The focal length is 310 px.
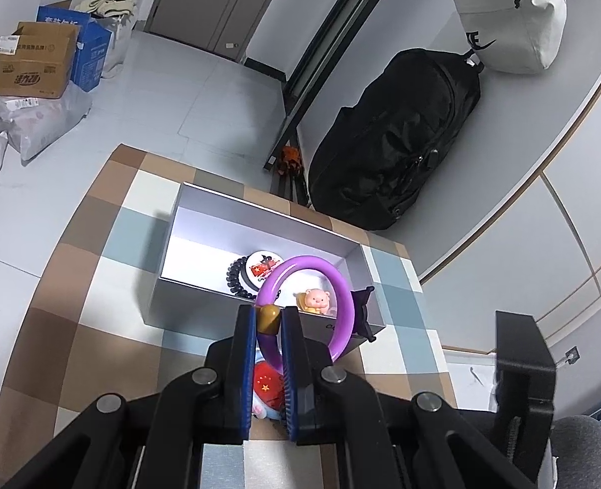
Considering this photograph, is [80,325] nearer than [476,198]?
Yes

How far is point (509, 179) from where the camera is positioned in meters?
0.422

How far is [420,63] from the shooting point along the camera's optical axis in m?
0.490

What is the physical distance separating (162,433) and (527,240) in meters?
0.691

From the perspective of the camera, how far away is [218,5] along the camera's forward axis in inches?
67.15

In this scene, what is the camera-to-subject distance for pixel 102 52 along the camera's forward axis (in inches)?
34.42

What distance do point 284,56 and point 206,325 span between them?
2.425m

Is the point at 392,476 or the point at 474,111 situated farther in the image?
the point at 474,111

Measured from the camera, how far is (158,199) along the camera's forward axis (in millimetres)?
278

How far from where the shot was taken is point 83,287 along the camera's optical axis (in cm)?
18.2

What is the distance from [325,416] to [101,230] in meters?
0.236

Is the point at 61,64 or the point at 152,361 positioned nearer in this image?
the point at 152,361

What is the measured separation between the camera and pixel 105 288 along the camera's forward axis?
19.3 cm

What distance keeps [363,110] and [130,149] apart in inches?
18.62

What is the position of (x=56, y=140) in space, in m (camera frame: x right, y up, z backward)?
(-0.778, 0.341, -0.725)

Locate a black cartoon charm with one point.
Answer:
(361, 313)

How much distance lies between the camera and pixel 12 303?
42.3 centimetres

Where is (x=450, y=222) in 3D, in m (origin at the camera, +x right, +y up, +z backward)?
(0.280, 0.039, -0.528)

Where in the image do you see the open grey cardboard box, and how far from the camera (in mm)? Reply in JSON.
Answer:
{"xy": [262, 220], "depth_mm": 264}
